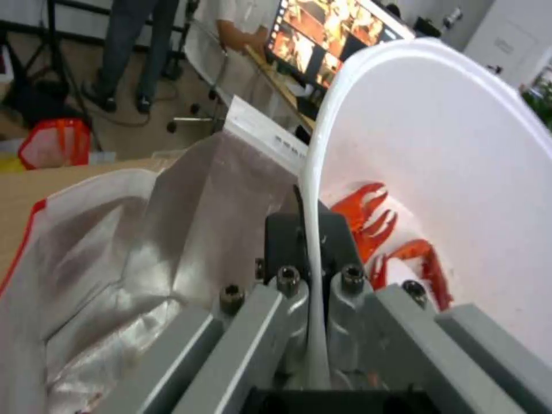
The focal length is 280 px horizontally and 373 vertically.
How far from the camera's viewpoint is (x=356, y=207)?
0.211 metres

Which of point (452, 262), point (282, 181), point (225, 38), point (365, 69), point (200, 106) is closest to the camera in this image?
point (365, 69)

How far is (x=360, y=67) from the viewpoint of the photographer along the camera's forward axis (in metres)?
0.172

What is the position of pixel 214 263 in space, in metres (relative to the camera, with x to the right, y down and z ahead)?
(-0.085, 0.058, 0.386)

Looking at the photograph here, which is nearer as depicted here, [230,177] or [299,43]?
[230,177]

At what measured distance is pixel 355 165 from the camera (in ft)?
0.701

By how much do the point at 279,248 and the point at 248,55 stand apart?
1.635 metres

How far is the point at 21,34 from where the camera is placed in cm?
192.1

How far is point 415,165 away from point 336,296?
0.157 meters

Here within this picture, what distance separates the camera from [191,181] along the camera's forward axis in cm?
33.1

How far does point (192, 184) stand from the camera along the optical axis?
33.6 centimetres

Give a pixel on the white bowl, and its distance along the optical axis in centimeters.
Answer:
(460,172), 21.1 centimeters

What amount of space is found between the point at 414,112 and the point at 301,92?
140.3 cm

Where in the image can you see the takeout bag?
(144, 241)

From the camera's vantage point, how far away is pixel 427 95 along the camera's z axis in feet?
0.637

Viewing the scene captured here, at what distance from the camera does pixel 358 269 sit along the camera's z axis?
10.3 cm

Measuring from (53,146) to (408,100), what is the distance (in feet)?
4.971

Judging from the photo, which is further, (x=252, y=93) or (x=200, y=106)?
(x=200, y=106)

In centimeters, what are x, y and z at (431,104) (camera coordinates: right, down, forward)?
(11.0, -5.5, 19.7)
